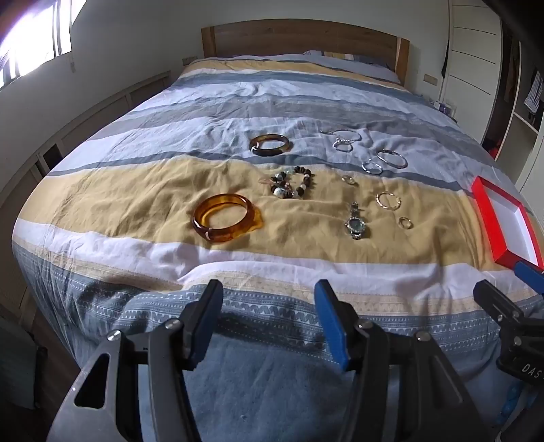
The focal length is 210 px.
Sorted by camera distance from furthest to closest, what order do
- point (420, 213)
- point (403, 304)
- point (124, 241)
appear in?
point (420, 213) → point (124, 241) → point (403, 304)

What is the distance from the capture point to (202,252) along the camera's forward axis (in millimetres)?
220

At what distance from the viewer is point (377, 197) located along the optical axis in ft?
0.910

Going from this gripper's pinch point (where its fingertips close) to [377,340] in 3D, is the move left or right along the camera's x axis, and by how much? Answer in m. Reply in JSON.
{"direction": "right", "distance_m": 0.041}

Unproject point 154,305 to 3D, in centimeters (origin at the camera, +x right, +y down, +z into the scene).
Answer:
(-10.3, 6.9, 15.9)

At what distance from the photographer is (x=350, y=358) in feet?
0.201

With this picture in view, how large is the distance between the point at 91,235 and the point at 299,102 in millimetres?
633

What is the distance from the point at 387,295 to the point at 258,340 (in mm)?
123

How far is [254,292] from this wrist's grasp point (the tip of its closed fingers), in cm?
4.7

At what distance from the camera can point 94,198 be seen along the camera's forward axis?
0.961 feet

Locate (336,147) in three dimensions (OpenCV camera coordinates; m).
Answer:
(0.130, -0.157, 0.366)

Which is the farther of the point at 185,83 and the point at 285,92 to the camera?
the point at 185,83

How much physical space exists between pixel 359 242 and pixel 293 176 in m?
0.140

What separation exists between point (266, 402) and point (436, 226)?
293mm

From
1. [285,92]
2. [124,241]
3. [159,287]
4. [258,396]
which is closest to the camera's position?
[258,396]

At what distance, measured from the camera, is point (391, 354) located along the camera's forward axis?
0.061 m

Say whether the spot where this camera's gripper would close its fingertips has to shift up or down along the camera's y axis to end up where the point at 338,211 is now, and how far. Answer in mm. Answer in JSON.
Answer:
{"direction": "up", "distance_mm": 56}

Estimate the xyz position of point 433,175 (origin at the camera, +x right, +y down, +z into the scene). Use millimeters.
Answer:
(330, -108, 314)

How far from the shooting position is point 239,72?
3.488ft

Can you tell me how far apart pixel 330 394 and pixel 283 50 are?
2039 mm

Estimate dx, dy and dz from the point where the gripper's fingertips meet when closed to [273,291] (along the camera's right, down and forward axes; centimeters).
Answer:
(0.4, 1.9, 4.4)

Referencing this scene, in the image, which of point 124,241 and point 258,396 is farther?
point 124,241

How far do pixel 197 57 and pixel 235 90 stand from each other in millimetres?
1442

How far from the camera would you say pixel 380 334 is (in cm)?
6.6

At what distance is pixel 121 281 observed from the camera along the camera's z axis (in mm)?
189

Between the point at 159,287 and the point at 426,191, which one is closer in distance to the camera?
the point at 159,287

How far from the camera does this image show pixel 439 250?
8.13 inches
